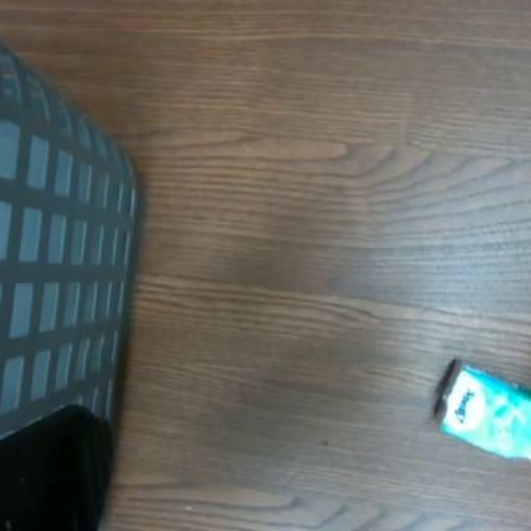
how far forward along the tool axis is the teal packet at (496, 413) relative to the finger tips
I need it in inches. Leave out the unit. 7.5
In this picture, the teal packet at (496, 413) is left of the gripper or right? right
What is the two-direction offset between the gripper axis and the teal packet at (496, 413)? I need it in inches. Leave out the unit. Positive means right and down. [4.7, 6.8]
